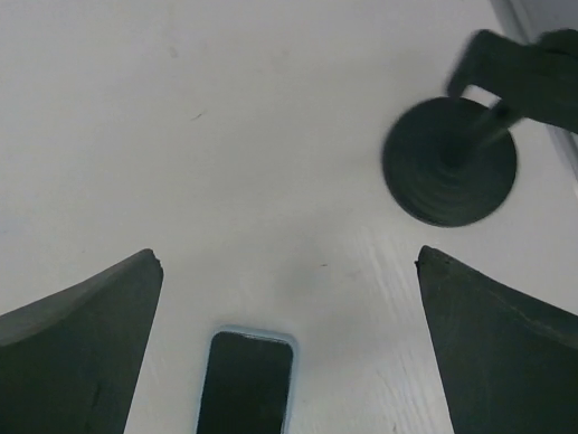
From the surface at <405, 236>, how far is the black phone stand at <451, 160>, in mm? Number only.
73

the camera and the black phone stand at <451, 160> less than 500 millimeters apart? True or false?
true

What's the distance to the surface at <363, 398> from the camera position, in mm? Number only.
354

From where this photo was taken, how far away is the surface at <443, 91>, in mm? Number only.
378

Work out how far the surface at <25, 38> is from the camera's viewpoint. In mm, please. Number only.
419

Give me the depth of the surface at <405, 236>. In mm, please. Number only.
366

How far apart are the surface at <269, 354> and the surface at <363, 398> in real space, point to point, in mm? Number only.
84

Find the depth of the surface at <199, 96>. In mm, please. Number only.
397

